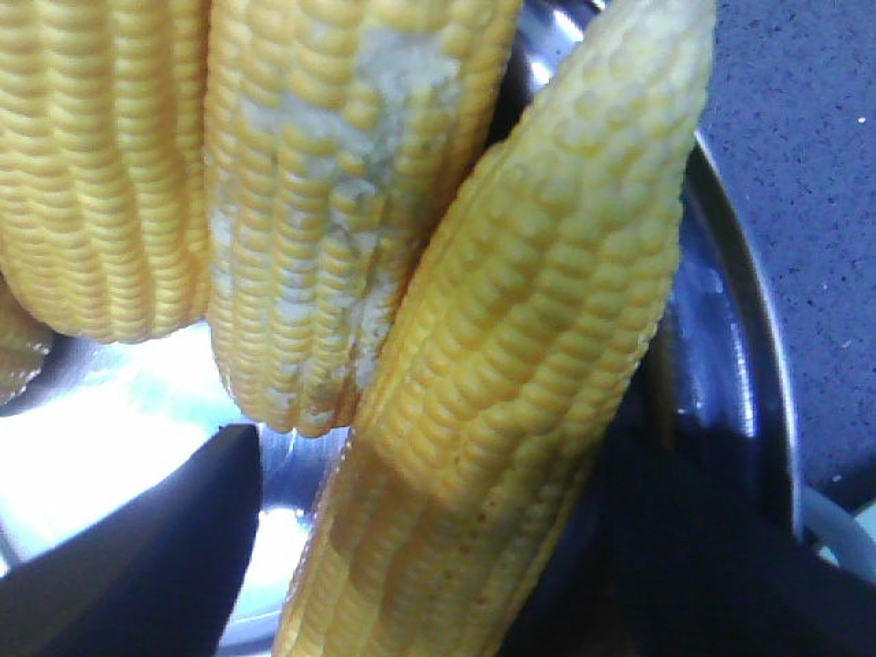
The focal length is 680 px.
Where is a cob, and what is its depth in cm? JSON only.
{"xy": [534, 304], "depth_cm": 9.1}
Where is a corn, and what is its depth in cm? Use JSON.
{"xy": [351, 108], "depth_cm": 9.9}
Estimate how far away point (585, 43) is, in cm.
8.7
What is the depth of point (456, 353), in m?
0.098
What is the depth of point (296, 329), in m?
0.135
